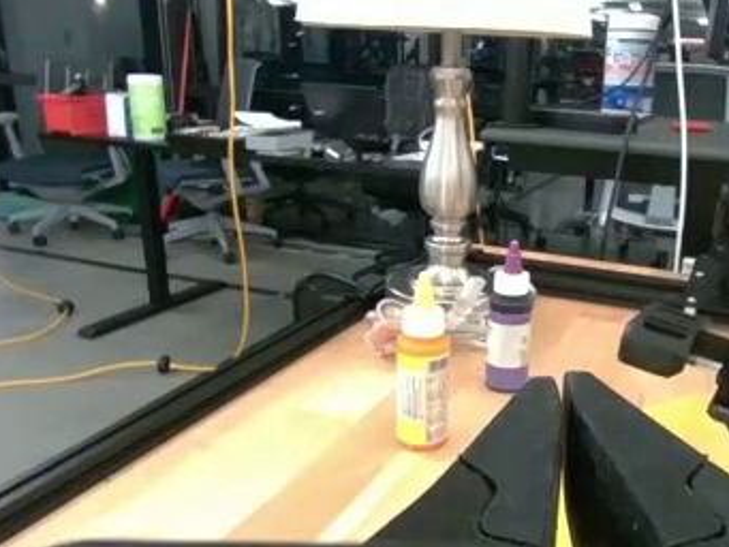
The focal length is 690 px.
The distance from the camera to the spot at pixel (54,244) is 355 cm.
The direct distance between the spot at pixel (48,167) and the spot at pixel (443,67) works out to 303 cm.
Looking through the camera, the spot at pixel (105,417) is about 193 cm away.
